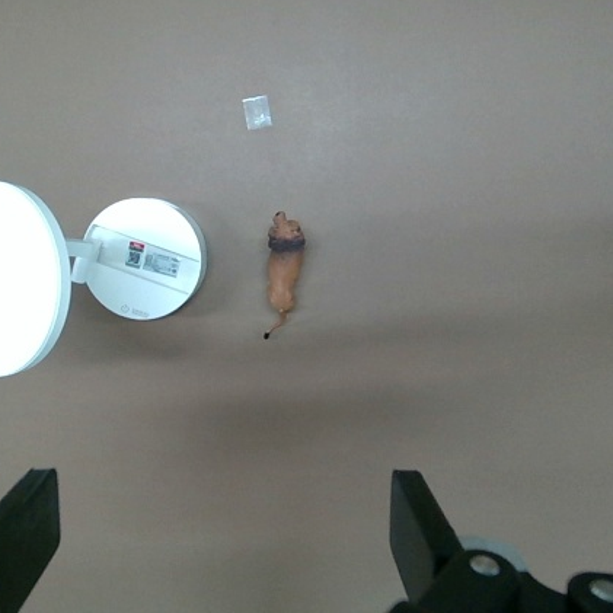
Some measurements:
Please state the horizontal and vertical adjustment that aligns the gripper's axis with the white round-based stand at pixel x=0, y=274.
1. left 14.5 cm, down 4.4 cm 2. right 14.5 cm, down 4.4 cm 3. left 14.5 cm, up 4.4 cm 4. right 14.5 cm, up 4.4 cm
3.
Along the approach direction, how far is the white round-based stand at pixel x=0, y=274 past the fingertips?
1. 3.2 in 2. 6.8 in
2.
